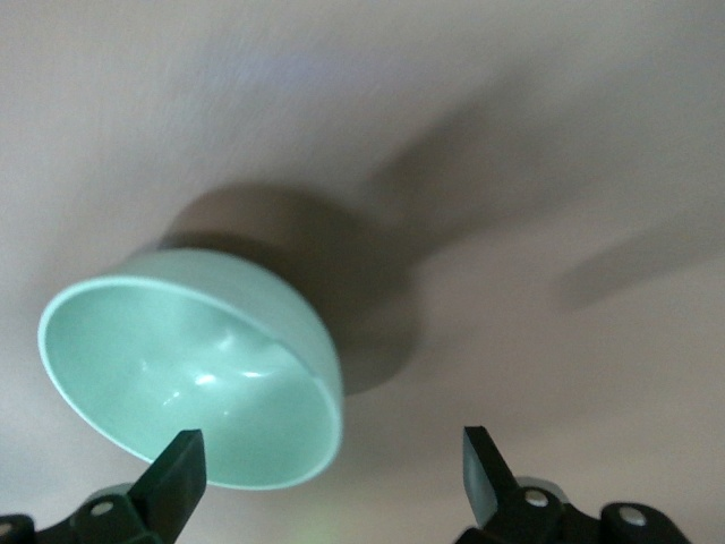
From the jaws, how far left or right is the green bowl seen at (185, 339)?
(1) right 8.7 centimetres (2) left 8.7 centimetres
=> 2
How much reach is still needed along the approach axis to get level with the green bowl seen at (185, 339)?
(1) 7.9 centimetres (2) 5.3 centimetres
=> 1
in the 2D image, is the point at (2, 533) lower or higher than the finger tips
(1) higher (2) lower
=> 2
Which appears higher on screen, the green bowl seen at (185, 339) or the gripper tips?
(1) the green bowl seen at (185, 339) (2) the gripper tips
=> 1
